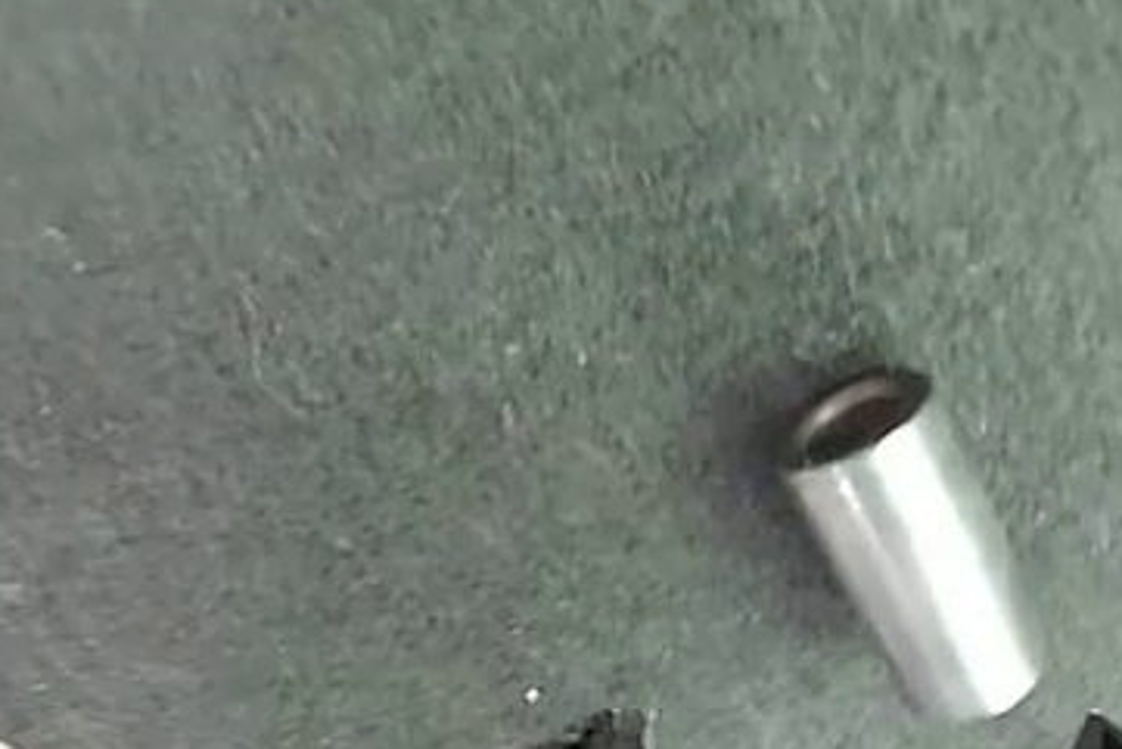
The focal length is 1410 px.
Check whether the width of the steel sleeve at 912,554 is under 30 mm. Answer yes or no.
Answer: yes
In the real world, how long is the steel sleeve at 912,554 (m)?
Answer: approx. 0.043 m
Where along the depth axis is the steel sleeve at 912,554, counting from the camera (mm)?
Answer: approx. 153 mm
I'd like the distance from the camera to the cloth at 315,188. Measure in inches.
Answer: approx. 5.9 in
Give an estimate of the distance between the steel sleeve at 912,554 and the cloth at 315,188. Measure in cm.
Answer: approx. 7.4 cm
